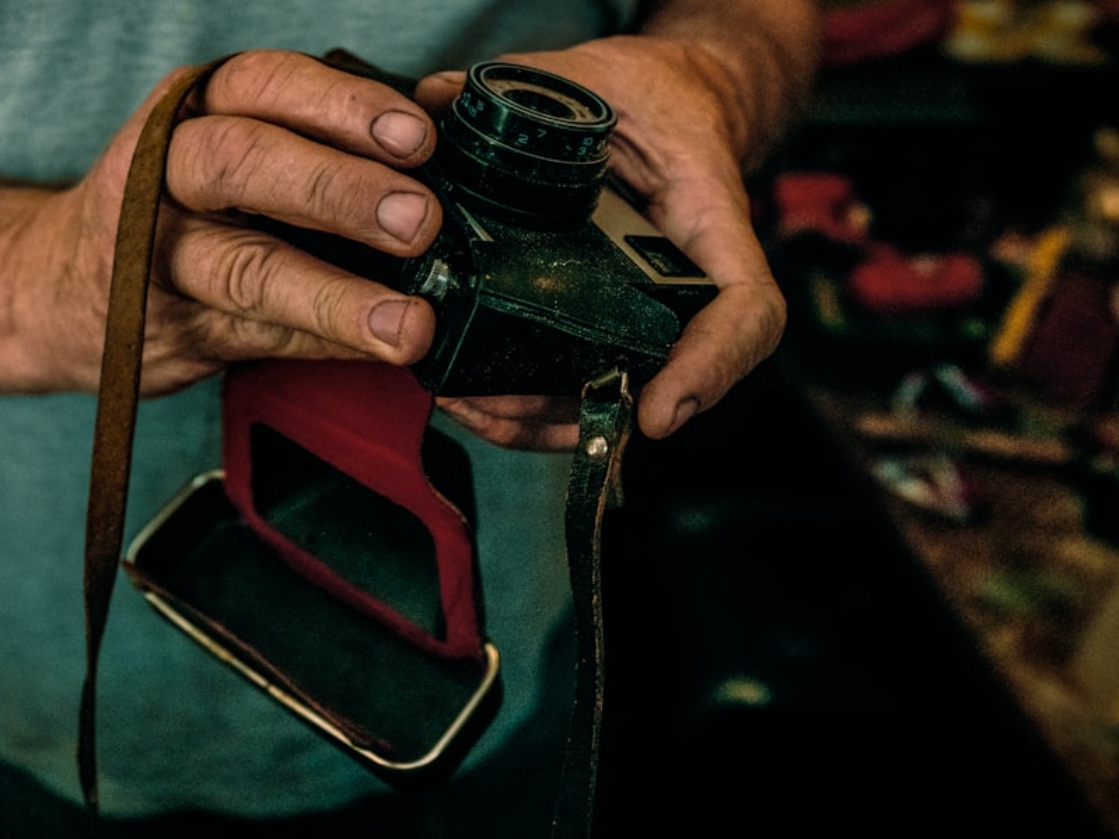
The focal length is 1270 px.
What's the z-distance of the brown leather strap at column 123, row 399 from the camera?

approximately 35.7 cm

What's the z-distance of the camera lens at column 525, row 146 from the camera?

approximately 35.2 cm

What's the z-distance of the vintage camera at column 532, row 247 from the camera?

approximately 35.4 cm

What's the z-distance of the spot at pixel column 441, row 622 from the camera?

approximately 41.7 cm

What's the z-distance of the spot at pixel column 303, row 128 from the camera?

approximately 35.4 cm

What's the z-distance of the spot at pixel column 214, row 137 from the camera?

approximately 34.9 cm

